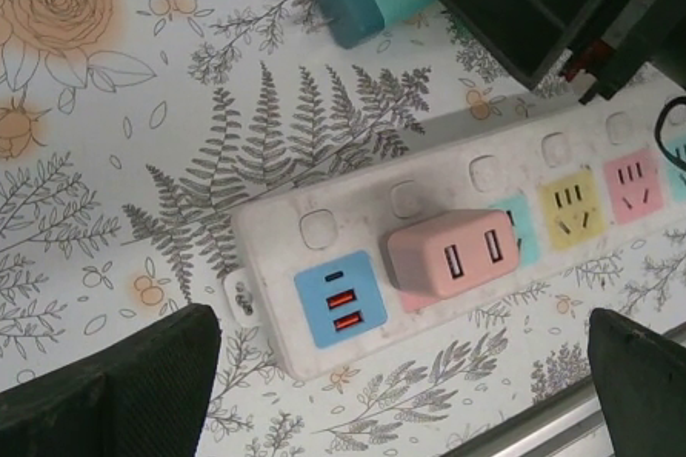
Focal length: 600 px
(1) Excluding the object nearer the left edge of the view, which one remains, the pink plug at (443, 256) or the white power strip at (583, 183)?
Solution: the white power strip
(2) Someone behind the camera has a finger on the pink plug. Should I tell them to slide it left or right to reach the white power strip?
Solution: right
